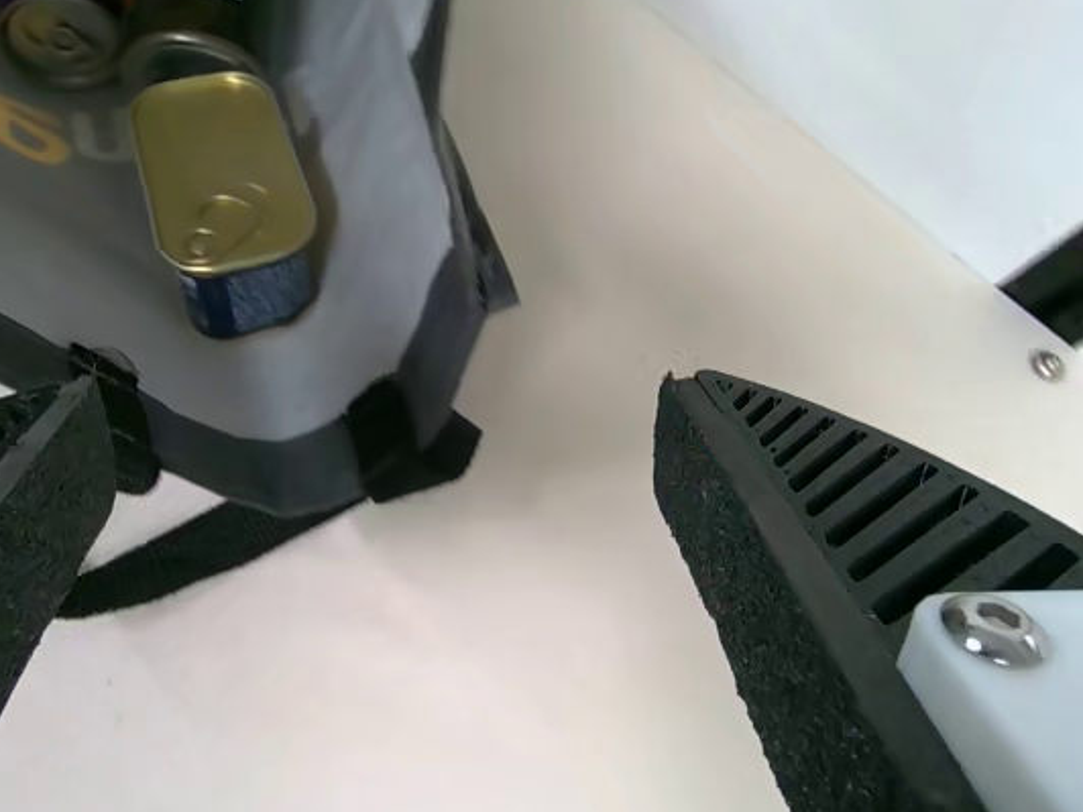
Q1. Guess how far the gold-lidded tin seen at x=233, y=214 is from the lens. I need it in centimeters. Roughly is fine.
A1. 29 centimeters

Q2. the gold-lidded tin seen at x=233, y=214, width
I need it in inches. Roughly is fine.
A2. 2 inches

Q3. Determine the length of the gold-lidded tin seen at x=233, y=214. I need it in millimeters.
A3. 104 millimeters

